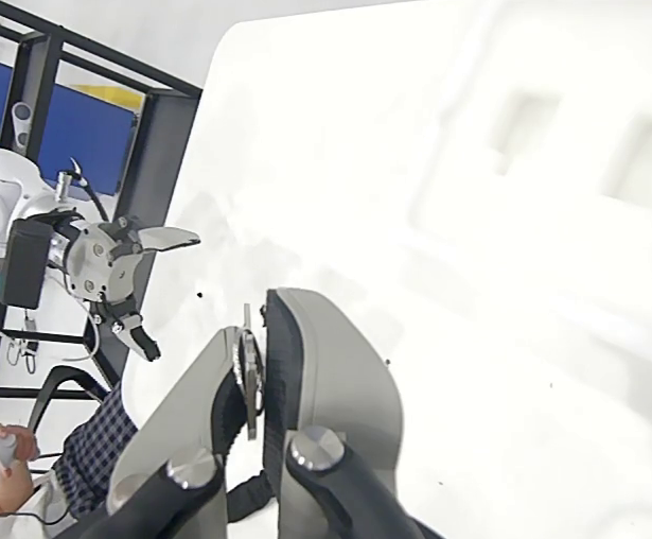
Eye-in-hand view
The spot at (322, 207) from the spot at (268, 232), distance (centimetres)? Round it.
9 cm
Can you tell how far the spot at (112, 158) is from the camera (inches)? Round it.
85 in
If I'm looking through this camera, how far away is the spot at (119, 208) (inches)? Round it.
54 in
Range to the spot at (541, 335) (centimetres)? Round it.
36 cm
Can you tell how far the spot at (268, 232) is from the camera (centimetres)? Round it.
59 cm
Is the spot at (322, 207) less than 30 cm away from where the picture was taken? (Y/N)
N
